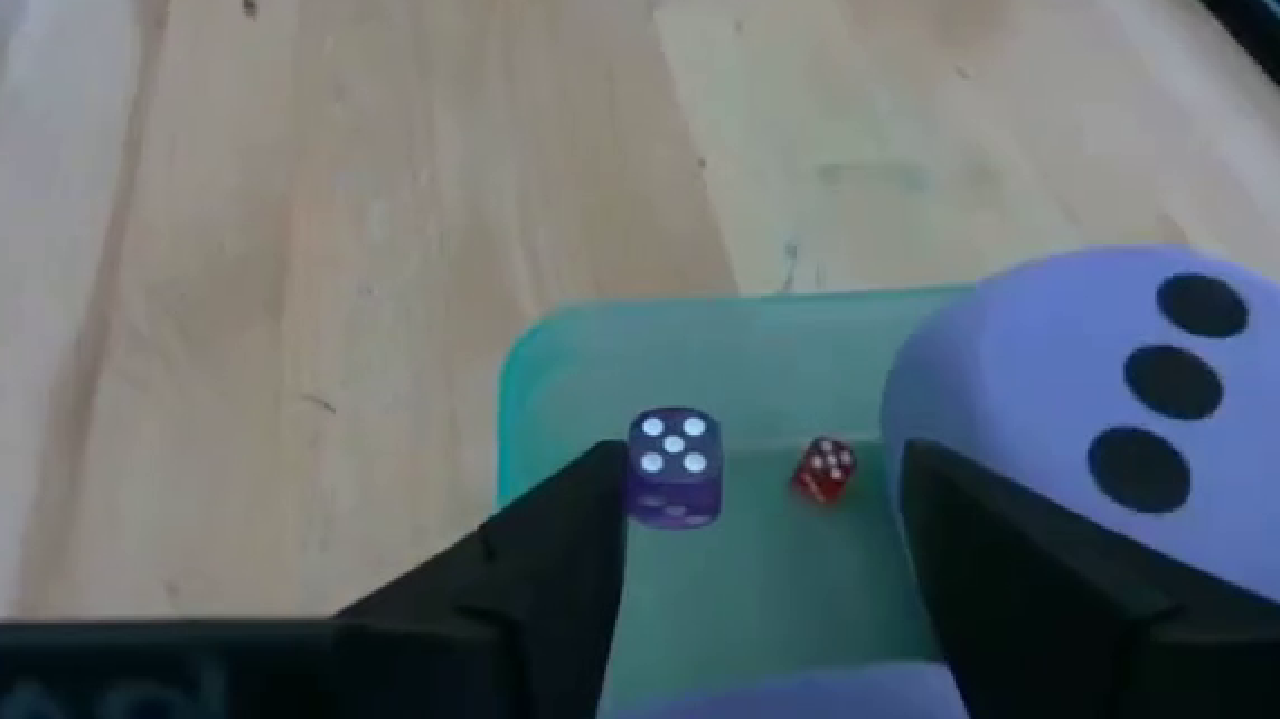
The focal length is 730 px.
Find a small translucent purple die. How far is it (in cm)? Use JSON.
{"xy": [674, 469], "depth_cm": 10.0}
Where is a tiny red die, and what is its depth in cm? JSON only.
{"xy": [822, 471], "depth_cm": 20.3}
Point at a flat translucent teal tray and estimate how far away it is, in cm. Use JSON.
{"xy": [578, 366], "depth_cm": 21.3}
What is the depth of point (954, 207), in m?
0.266
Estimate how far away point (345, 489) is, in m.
0.186
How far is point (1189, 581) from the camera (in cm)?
6.3
